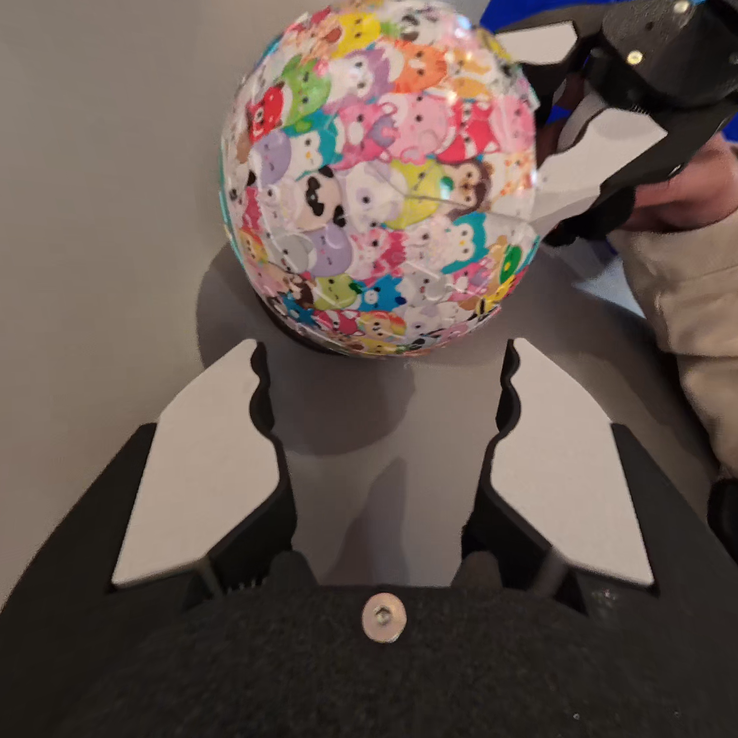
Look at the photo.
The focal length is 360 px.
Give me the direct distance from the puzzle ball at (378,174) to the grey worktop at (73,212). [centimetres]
About 15.5cm.
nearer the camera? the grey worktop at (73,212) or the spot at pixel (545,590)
The spot at pixel (545,590).
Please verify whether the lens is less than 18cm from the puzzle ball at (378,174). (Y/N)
Y.
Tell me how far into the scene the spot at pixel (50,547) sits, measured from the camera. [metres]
About 0.064m.
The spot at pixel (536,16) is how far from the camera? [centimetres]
About 17.9cm.
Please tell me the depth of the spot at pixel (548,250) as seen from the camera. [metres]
About 0.319m.
